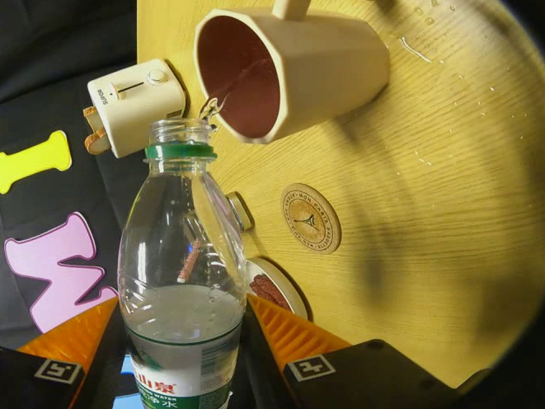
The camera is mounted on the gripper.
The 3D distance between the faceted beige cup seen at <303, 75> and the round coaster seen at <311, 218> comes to 23 centimetres.
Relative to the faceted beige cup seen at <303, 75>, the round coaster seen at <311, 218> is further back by 22 centimetres.
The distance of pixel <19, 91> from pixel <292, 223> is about 107 centimetres.
